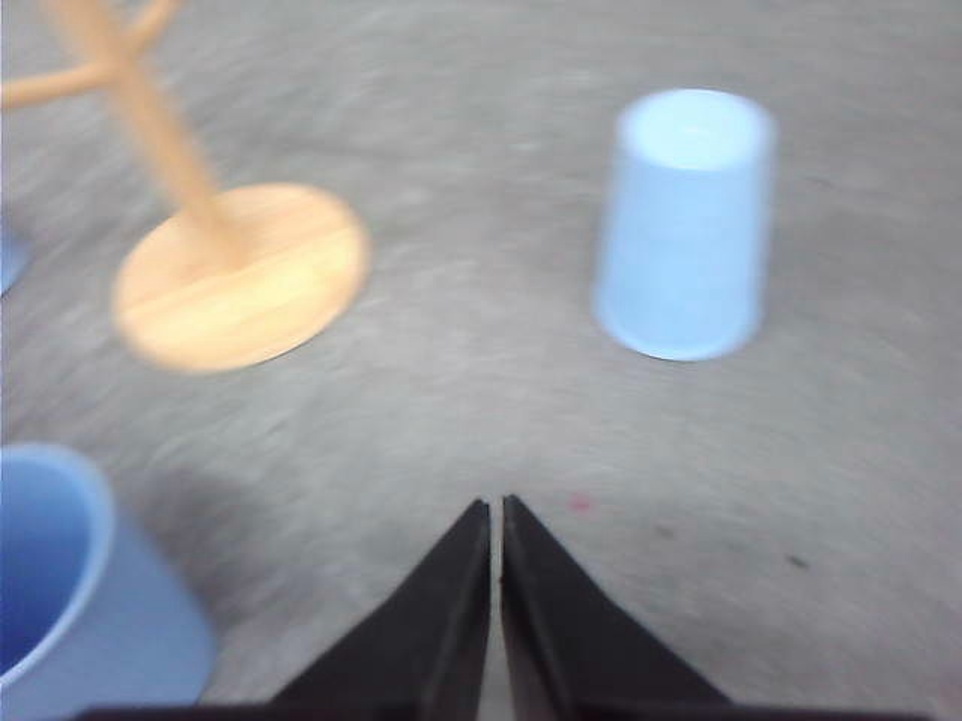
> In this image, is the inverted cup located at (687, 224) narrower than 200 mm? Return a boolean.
True
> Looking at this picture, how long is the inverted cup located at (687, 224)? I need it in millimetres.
128 mm.
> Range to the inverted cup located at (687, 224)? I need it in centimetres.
29.3 cm.
